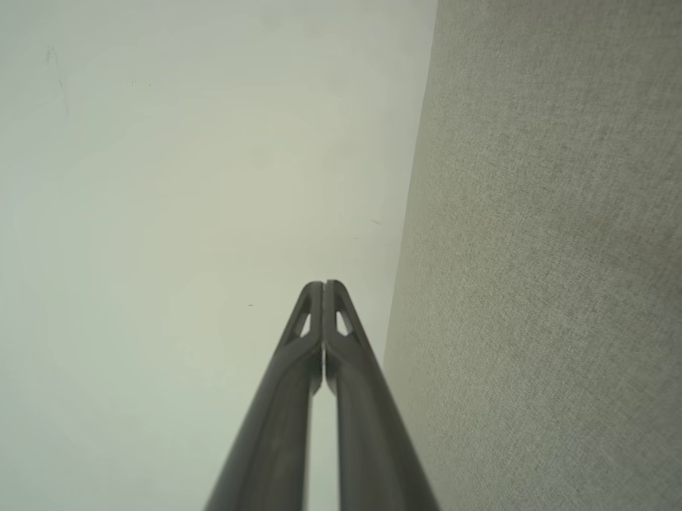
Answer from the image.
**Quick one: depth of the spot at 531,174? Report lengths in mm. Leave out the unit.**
205

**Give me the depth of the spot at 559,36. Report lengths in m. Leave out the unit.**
0.191

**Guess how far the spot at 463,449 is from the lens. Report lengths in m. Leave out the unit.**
0.259

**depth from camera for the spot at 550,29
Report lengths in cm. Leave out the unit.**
19.8

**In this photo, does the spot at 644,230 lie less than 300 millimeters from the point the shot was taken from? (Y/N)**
Y

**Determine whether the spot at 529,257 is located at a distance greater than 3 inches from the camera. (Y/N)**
Y

